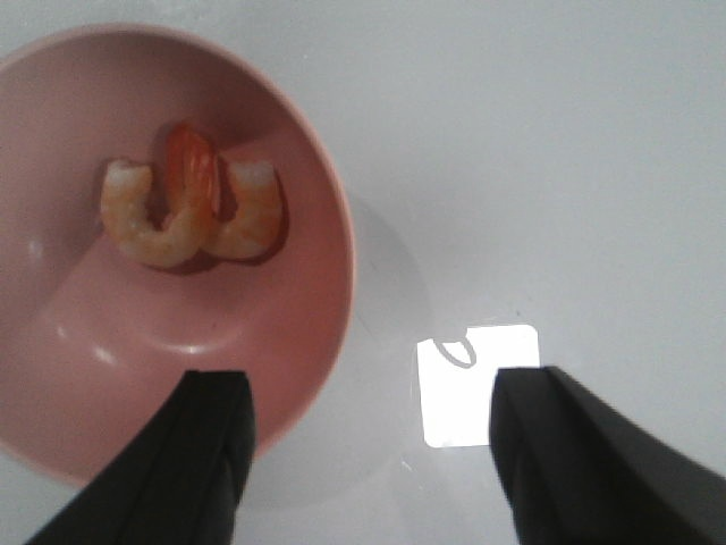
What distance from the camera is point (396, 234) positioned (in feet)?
0.742

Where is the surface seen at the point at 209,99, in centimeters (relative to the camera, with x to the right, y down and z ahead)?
(-5.2, -5.5, 19.3)

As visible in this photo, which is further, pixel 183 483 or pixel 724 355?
pixel 724 355

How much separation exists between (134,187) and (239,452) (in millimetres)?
143

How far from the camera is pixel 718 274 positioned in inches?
8.83

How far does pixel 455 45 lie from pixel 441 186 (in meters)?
0.055

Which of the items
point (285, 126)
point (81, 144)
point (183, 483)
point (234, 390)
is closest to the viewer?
point (183, 483)

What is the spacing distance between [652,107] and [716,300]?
8.1cm

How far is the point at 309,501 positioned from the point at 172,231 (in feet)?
0.403

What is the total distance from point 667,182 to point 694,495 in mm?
184

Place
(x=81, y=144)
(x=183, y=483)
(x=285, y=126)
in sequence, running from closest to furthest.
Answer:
(x=183, y=483) < (x=285, y=126) < (x=81, y=144)

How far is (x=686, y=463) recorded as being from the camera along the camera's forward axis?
0.076m

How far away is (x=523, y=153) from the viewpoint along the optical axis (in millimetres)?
224

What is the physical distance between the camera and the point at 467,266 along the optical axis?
0.226 metres

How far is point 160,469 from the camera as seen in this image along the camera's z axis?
81 millimetres

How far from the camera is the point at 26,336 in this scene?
0.644 ft

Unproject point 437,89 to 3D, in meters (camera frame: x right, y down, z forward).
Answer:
(0.031, -0.068, 0.223)

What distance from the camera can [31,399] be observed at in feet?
0.608

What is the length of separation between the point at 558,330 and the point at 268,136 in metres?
0.137

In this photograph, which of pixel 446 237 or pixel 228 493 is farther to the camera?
pixel 446 237

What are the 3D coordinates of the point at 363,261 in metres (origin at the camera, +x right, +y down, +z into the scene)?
(0.002, 0.001, 0.227)

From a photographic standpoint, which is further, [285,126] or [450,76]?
[450,76]

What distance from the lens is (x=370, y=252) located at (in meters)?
0.227
